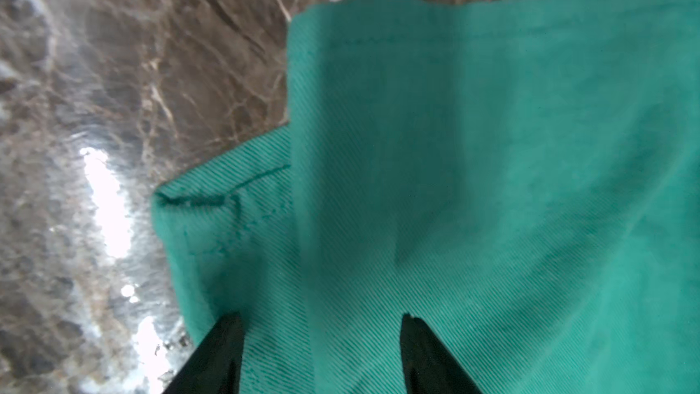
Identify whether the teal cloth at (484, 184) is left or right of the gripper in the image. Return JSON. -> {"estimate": "right"}
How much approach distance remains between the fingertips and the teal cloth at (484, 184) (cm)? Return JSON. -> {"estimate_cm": 4.0}
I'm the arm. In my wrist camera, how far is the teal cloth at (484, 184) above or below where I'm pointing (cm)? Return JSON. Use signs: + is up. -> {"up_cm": 3.2}
